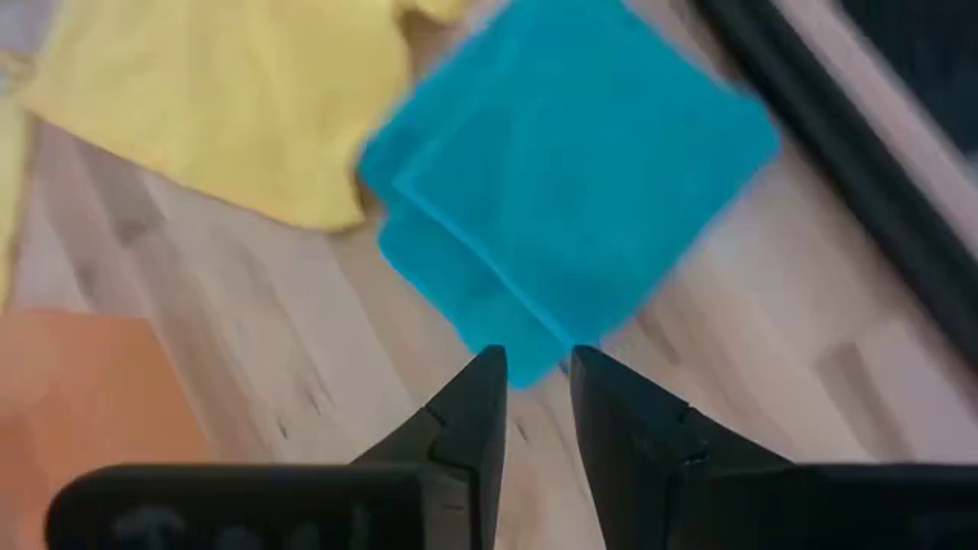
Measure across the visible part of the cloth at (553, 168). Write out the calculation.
True span ~ 16.4 cm
Edges: (433, 303), (665, 43)
Apparent span = sqrt((665 - 433)**2 + (303 - 43)**2) = 348 px
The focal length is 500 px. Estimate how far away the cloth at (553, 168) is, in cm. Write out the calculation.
Depth = focal length * true span / apparent span = 500 * 16.4 / 348 = 23.6 cm
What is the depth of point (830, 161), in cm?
21.2
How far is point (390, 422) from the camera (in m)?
0.27
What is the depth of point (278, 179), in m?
0.29
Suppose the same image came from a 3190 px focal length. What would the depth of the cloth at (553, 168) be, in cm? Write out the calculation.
Depth = focal length * true span / apparent span = 3190 * 16.4 / 348 = 150.3 cm
